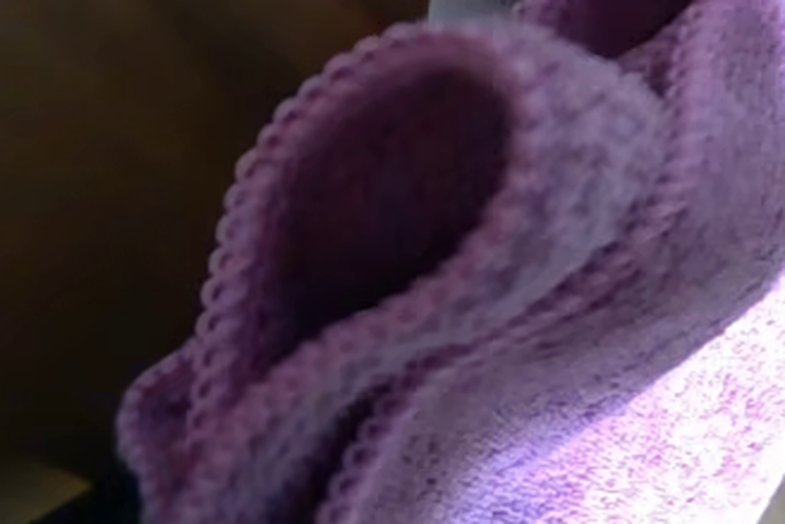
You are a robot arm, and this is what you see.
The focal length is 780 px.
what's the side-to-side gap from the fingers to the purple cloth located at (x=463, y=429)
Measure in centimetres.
Left by 0.3 cm
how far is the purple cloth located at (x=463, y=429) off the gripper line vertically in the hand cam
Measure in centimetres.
Up by 1.5 cm
